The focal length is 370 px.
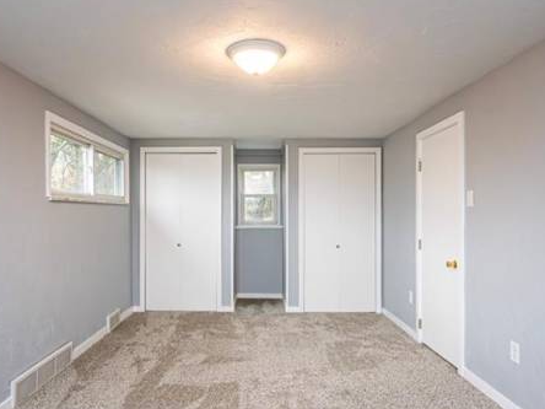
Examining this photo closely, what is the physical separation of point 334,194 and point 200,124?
6.15ft

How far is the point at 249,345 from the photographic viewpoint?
3.51m

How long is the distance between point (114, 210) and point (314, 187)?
7.93 ft

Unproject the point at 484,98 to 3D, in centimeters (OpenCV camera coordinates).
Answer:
(149, -74, 271)

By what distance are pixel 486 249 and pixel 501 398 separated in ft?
3.17

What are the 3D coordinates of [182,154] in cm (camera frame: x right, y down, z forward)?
(-116, -63, 466)

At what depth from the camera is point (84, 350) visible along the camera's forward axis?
323 centimetres

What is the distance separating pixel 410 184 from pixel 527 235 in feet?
5.62

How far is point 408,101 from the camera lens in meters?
3.26

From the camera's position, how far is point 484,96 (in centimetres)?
271

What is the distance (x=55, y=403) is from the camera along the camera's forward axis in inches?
91.8

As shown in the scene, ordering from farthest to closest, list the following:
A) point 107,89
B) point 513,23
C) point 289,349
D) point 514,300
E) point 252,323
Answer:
1. point 252,323
2. point 289,349
3. point 107,89
4. point 514,300
5. point 513,23

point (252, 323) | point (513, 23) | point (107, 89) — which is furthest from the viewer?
point (252, 323)

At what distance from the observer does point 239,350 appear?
337 cm

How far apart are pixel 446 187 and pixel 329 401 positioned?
1979 millimetres

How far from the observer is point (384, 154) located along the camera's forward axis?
469cm

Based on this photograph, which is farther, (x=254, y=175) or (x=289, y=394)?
(x=254, y=175)

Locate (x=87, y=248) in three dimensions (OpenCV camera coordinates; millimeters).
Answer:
(-1768, 427, 3421)

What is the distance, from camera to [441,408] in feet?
7.87

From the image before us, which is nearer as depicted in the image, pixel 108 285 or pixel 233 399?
pixel 233 399

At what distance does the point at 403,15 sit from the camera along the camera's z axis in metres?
1.86

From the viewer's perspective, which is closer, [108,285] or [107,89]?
[107,89]

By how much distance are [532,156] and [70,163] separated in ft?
11.6
